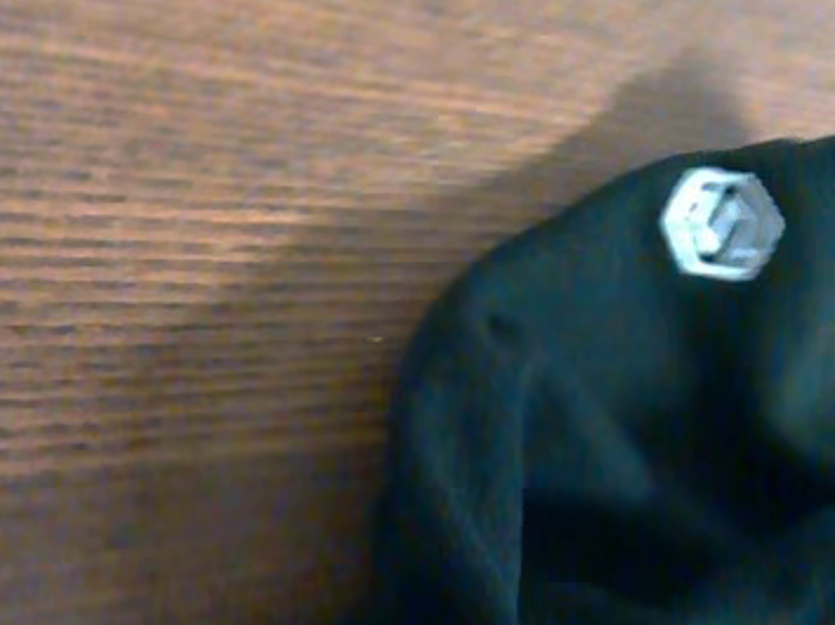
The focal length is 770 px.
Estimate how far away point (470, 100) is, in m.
0.122
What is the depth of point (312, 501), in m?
0.109
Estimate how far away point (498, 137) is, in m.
0.125
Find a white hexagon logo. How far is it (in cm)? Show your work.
Location: (720, 218)
Opposite edges: (714, 276), (730, 174)
Span in the image = √((730 − 714)² + (276 − 174)²) = 103 px
Physical span ≈ 1.9 cm
Distance from the camera = focal length × physical span ÷ span in the image = 770 × 1.9 ÷ 103 = 14.2 cm
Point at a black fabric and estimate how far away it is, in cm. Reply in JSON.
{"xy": [663, 595], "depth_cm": 13.5}
